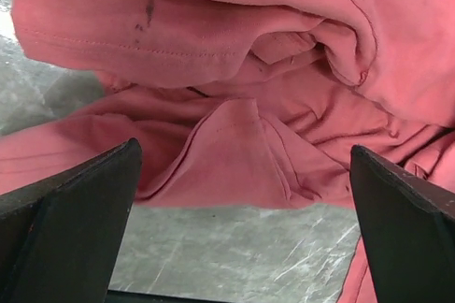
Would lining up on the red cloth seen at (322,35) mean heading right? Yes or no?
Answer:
yes
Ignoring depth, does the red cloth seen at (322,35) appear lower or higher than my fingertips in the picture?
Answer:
higher
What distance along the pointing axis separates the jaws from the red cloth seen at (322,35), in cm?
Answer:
7.4
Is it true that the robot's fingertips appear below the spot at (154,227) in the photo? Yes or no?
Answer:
no
